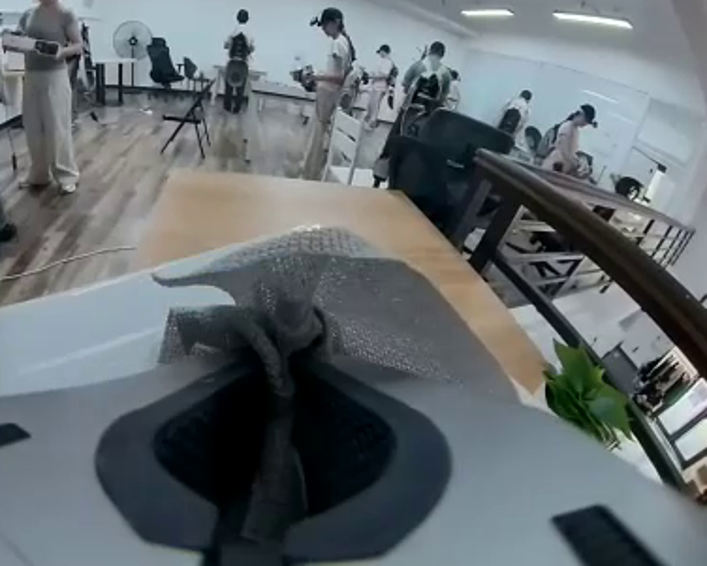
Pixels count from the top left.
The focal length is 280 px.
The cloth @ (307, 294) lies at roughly 0.09 metres from the camera.
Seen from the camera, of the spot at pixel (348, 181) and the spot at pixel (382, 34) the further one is the spot at pixel (382, 34).
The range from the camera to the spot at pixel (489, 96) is 4.79 metres.
